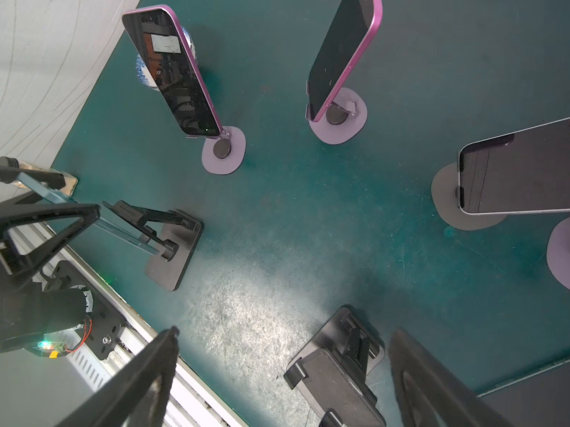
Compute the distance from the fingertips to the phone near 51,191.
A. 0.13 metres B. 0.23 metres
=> B
